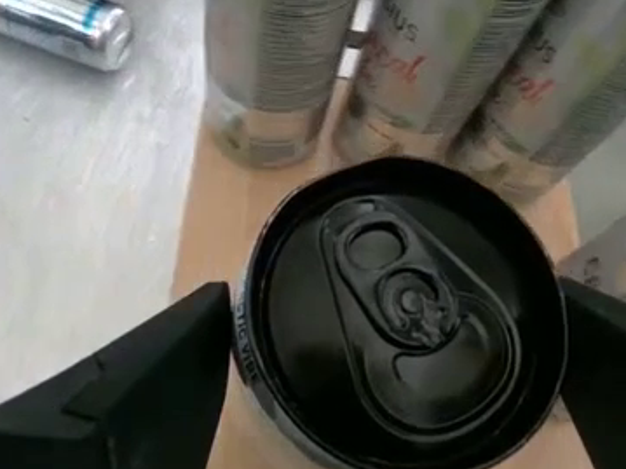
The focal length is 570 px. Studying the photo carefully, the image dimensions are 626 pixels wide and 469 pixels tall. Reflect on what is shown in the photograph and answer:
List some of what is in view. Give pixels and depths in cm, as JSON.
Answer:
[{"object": "dark-topped can", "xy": [398, 316], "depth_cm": 10.1}]

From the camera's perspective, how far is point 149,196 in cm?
42.6

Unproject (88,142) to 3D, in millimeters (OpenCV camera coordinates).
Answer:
(-173, -71, 437)

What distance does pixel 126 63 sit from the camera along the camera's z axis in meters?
0.472

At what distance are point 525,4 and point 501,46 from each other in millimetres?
20

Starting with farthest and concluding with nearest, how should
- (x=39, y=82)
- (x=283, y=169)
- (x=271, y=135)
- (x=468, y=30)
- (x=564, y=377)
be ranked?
(x=39, y=82) > (x=283, y=169) > (x=271, y=135) > (x=468, y=30) > (x=564, y=377)

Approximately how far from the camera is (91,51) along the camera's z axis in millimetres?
430

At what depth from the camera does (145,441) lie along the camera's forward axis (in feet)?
0.226

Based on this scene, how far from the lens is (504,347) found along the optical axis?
0.100 meters

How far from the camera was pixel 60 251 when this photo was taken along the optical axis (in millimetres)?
399

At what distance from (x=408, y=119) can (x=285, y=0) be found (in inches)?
3.07

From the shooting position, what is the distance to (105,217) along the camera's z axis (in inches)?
16.33

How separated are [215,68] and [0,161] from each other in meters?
0.273

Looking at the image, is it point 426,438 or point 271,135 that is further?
point 271,135

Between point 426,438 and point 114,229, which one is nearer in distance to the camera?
point 426,438

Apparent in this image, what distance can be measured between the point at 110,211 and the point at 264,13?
0.895 ft

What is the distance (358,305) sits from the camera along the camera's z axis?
0.101 m

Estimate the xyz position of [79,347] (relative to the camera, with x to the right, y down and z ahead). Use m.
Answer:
(-0.153, 0.074, 0.375)
